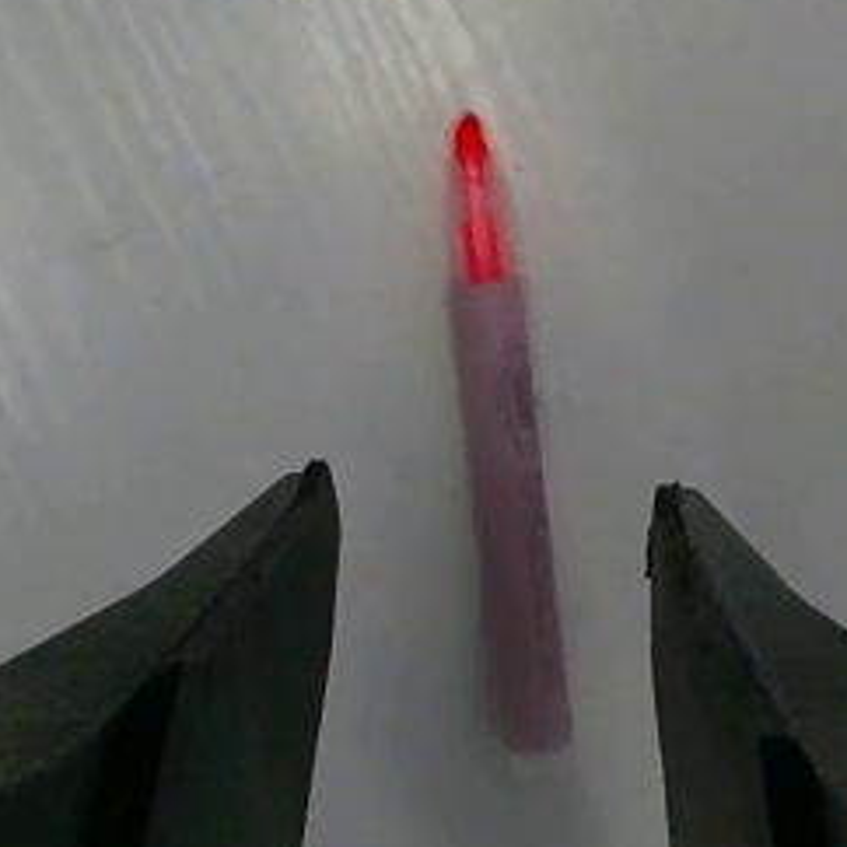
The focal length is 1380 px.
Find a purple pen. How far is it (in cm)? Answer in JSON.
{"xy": [526, 656], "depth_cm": 22.6}
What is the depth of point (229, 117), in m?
0.212
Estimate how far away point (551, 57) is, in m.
0.220
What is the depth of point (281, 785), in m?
0.119
